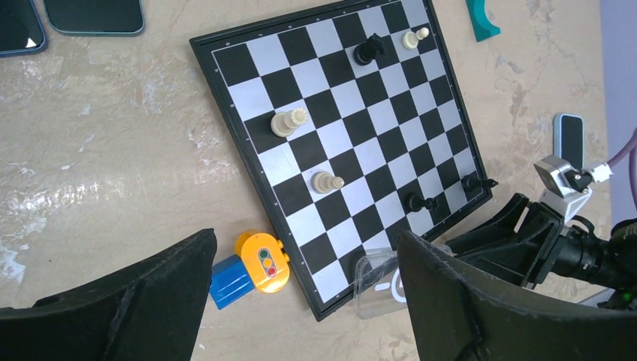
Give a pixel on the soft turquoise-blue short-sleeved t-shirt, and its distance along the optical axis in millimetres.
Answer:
No soft turquoise-blue short-sleeved t-shirt in view.
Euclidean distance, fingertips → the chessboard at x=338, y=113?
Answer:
About 240 millimeters.
